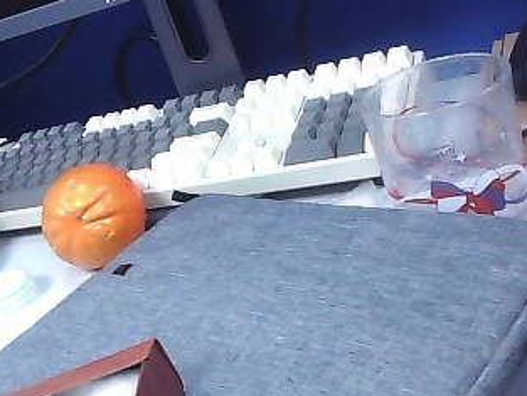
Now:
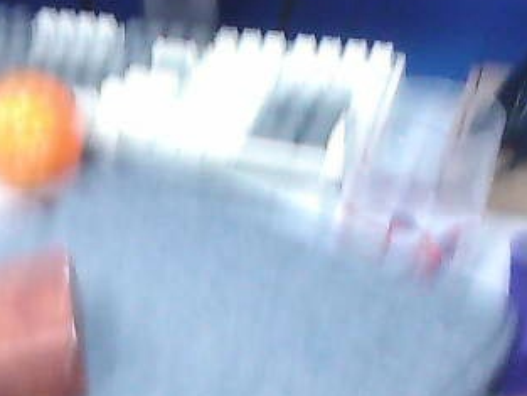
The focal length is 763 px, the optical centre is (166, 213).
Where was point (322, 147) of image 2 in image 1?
[360, 153]
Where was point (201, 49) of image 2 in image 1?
[232, 105]
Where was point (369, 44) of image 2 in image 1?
[385, 52]
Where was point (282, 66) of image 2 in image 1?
[307, 92]
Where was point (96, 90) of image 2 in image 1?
[147, 167]
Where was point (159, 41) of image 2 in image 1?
[194, 111]
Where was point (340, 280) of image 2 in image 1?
[393, 254]
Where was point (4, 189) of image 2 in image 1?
[88, 276]
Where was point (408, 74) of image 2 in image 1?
[436, 69]
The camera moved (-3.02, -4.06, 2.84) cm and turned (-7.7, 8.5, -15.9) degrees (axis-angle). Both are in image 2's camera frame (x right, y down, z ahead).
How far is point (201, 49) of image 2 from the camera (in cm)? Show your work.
In image 1: (232, 105)
Lens distortion: small
Corrected for the turn = (232, 105) rotated by (7.7, -8.5, 15.9) degrees = (162, 7)
Shift in y = 7 - 49 = -42 px
Pixels from centre = 7 - 213 = -206 px
Depth = (focal length × move down - pixels from centre × move ahead) / shift = (763 × (-4.06) - (-206) × 2.84) / (-42) = (-3097.78 - (-585.04)) / (-42) = -2512.74 / (-42) = 59.8 cm
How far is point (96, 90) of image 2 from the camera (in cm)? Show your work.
In image 1: (147, 167)
Lens distortion: small
Corrected for the turn = (147, 167) rotated by (7.7, -8.5, 15.9) degrees = (61, 43)
Shift in y = 43 - 90 = -47 px
Pixels from centre = 43 - 213 = -170 px
Depth = (focal length × move down - pixels from centre × move ahead) / shift = (763 × (-4.06) - (-170) × 2.84) / (-47) = (-3097.78 - (-482.8)) / (-47) = -2614.98 / (-47) = 55.6 cm
